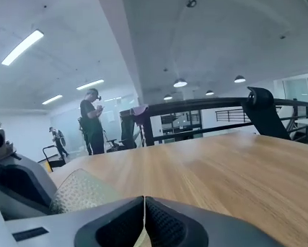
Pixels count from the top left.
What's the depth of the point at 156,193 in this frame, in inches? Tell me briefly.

The range from the camera to the point at 156,193 is 8 in.

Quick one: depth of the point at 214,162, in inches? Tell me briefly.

Measured from the camera, the point at 214,162 is 12 in away.

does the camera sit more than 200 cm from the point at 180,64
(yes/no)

yes

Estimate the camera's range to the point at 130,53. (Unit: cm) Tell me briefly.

Measured from the camera, the point at 130,53 is 185 cm away.

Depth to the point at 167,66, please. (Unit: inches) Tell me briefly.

The range from the camera to the point at 167,66 is 178 in.

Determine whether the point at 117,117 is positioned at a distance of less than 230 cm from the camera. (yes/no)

no

